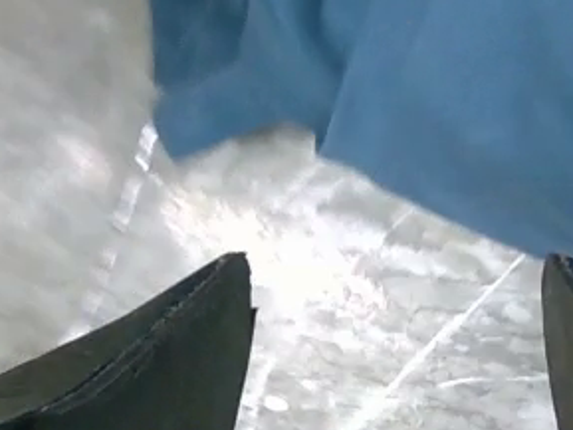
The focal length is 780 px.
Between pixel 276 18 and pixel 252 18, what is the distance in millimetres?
13

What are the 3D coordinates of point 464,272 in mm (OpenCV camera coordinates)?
(63, 20, 272)

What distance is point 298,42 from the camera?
221 mm

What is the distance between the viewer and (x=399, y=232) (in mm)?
279

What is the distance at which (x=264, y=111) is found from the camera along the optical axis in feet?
0.838

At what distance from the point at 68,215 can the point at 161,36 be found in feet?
0.265

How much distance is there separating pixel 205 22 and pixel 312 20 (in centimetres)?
7.2

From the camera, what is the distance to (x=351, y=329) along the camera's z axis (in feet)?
0.948

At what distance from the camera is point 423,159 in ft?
0.700

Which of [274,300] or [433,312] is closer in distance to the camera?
[433,312]

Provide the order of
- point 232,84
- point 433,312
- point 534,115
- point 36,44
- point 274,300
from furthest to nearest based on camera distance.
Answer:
point 36,44, point 274,300, point 433,312, point 232,84, point 534,115

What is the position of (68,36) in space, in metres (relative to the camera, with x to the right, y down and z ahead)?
(-0.083, -0.069, 0.317)

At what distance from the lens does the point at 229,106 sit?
25.9cm

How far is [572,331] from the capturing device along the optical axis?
113mm

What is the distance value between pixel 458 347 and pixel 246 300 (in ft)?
0.488

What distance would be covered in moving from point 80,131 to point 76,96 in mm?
14

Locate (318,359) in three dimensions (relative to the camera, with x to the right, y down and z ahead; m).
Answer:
(0.012, 0.054, 0.295)

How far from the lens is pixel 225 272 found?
0.138 m

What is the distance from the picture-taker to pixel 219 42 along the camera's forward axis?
10.66 inches

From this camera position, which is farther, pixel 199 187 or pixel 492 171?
pixel 199 187

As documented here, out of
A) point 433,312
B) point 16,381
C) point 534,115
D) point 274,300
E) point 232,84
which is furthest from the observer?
point 274,300

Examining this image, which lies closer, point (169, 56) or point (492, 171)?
point (492, 171)

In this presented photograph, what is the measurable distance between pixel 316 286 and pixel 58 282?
107mm
